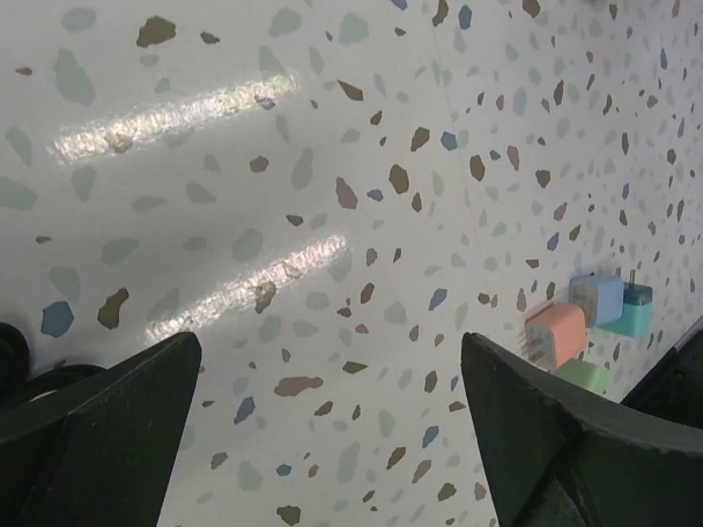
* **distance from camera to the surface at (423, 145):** 11 inches
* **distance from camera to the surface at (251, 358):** 10 inches
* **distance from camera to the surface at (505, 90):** 13 inches
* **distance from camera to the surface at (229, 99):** 9 inches
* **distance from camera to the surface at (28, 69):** 7 inches
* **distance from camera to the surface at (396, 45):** 11 inches
